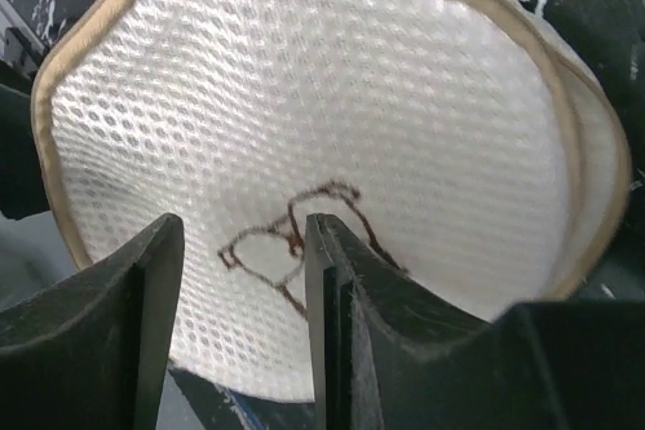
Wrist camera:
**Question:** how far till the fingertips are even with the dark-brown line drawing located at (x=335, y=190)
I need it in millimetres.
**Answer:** 9 millimetres.

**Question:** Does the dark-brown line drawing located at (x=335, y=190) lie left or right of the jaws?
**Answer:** The answer is right.

